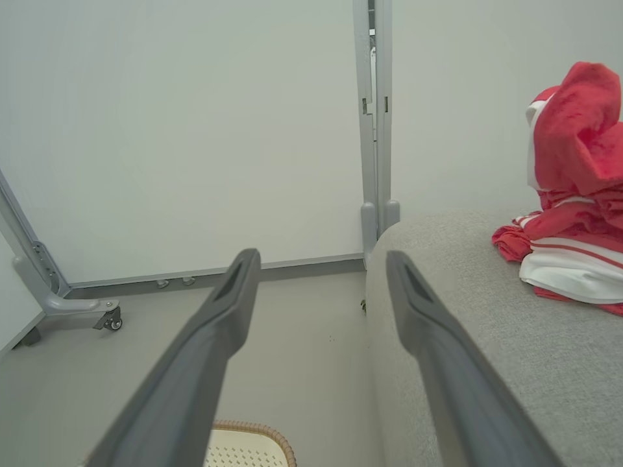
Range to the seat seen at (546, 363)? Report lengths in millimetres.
249
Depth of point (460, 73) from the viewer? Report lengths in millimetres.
718
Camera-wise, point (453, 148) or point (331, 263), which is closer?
point (453, 148)
